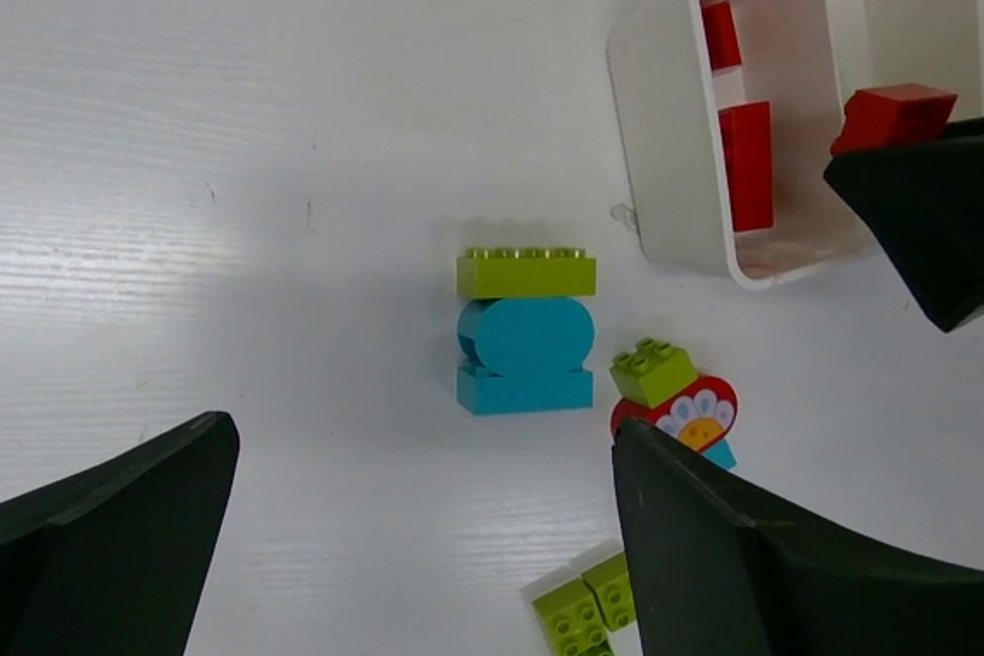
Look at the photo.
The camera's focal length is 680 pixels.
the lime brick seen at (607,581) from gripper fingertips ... 27.8 cm.
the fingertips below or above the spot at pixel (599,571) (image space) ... Above.
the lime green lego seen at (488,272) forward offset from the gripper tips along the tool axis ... 15.3 cm.
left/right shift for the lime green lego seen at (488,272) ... 2.7 cm to the right.
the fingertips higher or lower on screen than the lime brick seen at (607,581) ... Higher.
